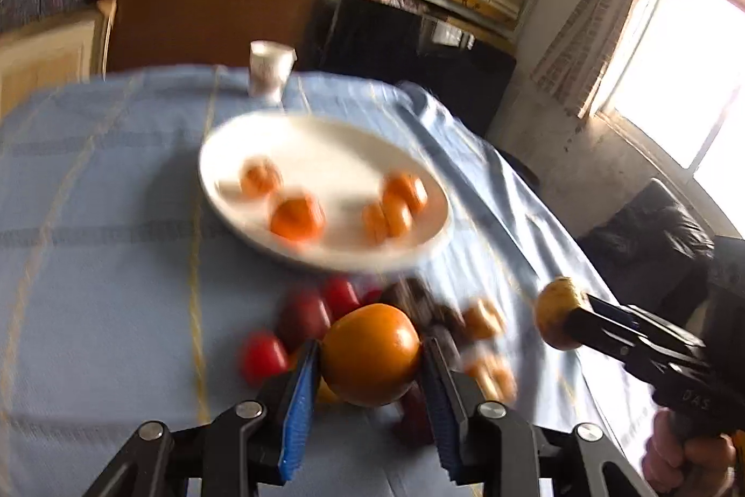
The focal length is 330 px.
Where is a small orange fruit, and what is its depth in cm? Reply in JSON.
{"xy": [369, 352], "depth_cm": 11.1}
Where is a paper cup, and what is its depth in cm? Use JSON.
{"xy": [271, 63], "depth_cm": 41.2}
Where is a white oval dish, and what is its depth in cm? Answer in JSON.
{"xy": [334, 160], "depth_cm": 38.3}
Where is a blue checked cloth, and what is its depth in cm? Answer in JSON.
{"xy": [124, 299], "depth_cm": 18.8}
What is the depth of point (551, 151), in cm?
139.0
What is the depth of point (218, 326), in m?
0.20
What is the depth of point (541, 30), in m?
1.20
